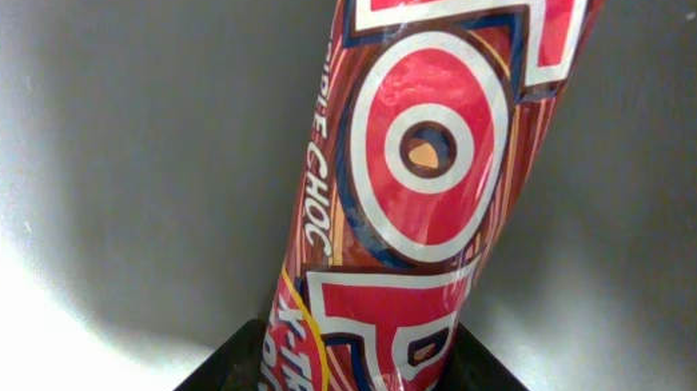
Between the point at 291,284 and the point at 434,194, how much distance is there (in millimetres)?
28

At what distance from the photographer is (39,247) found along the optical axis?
9.0 cm

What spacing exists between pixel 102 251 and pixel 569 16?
0.310 feet

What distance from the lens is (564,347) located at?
3.89 inches

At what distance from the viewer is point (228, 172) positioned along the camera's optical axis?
0.086m

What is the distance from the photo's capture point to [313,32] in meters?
0.080

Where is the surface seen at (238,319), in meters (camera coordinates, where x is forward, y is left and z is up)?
(0.096, 0.024, -0.027)

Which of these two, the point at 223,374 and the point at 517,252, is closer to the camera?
the point at 223,374

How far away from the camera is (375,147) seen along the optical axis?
0.060m

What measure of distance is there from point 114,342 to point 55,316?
0.045 ft

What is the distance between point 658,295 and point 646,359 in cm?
1.7

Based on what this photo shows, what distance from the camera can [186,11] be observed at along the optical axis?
77mm

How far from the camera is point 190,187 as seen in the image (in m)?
0.087

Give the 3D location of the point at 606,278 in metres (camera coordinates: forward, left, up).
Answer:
(0.094, -0.056, -0.018)

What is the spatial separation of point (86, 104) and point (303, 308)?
0.057 meters

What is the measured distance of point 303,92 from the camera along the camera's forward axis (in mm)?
82

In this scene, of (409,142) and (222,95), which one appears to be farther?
(222,95)

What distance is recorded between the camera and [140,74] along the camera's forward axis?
8.0 centimetres

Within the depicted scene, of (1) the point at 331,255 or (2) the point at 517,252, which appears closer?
(1) the point at 331,255

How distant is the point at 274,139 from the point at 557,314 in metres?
0.072

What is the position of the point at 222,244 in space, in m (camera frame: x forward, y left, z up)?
(0.091, 0.026, -0.010)
